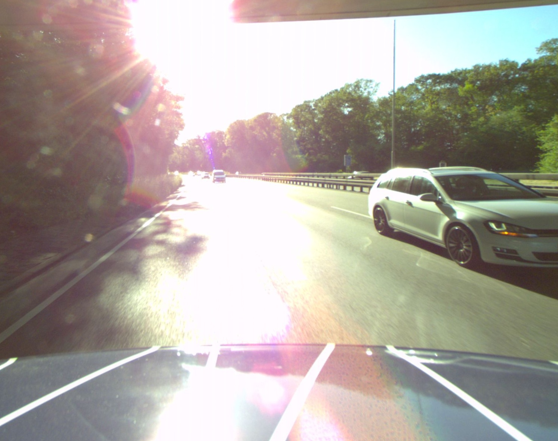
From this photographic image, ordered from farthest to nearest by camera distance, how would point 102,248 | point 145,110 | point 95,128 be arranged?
point 145,110 → point 95,128 → point 102,248

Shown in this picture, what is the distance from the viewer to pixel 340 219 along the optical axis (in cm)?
1161

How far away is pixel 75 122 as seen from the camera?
15360mm

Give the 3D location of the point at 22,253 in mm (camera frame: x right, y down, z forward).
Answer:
(-5221, 710, 6161)

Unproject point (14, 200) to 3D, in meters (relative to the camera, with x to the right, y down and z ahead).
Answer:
(-8.98, -0.59, 10.03)

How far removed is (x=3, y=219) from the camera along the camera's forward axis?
882cm

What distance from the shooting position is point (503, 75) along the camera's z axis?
277 feet

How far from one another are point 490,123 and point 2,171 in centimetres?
7931

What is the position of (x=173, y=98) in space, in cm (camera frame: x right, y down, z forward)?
(-1259, -1440, 3699)

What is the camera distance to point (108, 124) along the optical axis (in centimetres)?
2382

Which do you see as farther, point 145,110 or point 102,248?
point 145,110

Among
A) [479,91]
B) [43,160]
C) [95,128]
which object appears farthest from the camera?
[479,91]

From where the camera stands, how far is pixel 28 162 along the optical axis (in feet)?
43.6

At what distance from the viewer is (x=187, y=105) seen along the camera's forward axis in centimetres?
4078

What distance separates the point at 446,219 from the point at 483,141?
76.5 m

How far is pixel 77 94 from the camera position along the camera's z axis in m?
14.6

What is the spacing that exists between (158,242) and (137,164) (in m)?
29.2

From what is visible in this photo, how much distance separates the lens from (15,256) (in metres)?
6.00

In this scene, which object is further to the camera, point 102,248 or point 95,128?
point 95,128

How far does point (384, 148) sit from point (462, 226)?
80940 millimetres

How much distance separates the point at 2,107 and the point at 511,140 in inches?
3187

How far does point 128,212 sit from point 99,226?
1.48m
